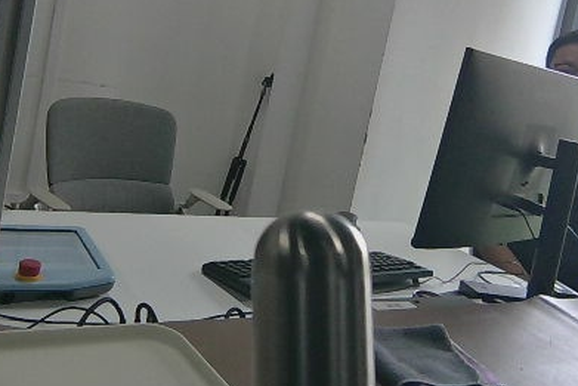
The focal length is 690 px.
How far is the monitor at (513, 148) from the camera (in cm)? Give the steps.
Physical size ≈ 31.6 cm
Edge pixels: (487, 244), (537, 66)
Size in the image = √((537 − 487)² + (244 − 66)²) = 185 px
Distance from the camera = focal length × physical size / size in the image = 690 × 31.6 / 185 = 117.9 cm
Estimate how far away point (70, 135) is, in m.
2.04
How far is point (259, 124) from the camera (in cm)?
301.3
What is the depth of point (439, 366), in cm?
68.9
